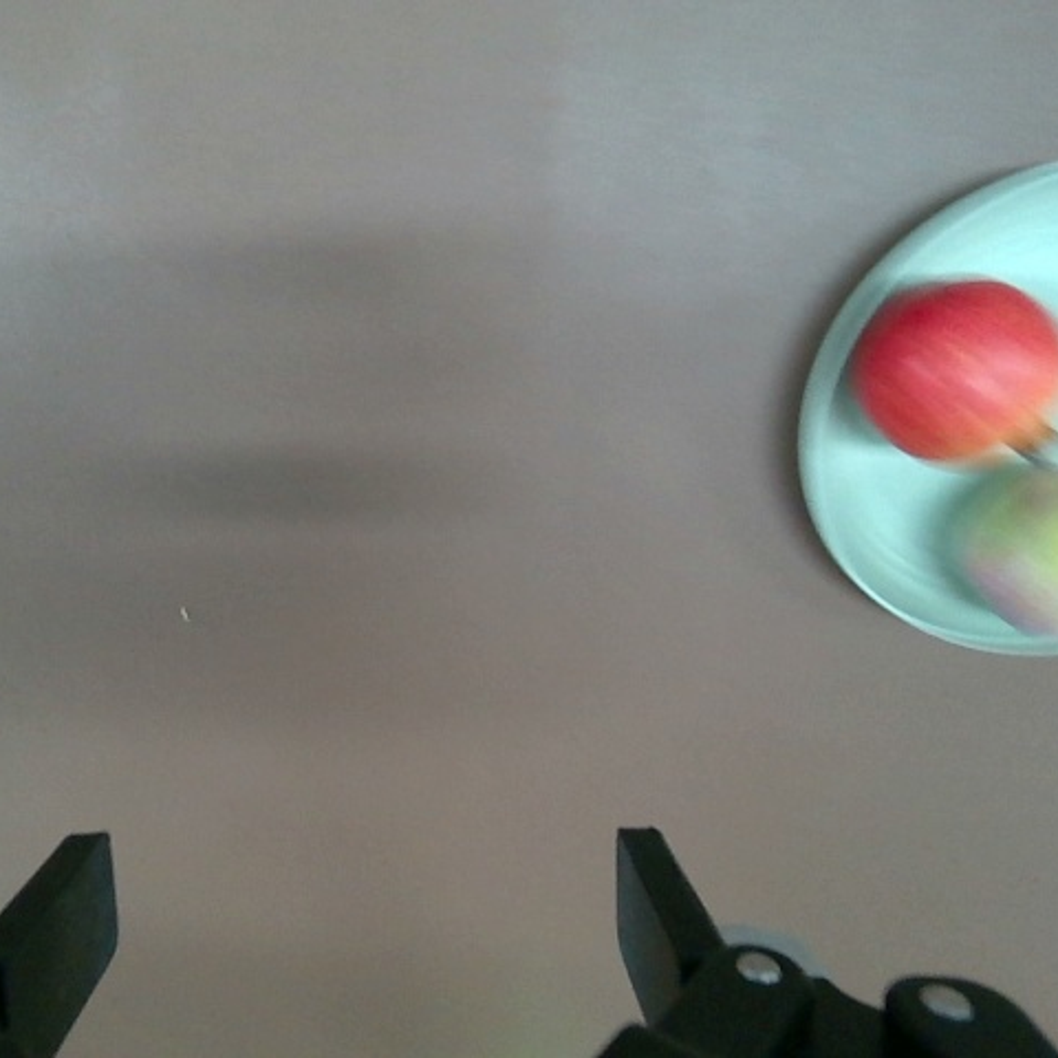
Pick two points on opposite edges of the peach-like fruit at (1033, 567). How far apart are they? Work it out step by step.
Actual size ~ 7.8 cm
Opposite edges: (1033, 463), (1033, 635)
Apparent size = 635 - 463 = 172 px
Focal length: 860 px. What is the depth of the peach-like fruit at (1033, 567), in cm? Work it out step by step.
Distance from the camera = focal length * actual size / apparent size = 860 * 7.8 / 172 = 39.0 cm
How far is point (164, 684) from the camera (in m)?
0.52
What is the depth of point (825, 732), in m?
0.47
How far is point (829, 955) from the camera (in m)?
0.53
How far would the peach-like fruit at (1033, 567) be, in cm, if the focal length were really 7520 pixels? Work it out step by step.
Distance from the camera = focal length * actual size / apparent size = 7520 * 7.8 / 172 = 341.0 cm
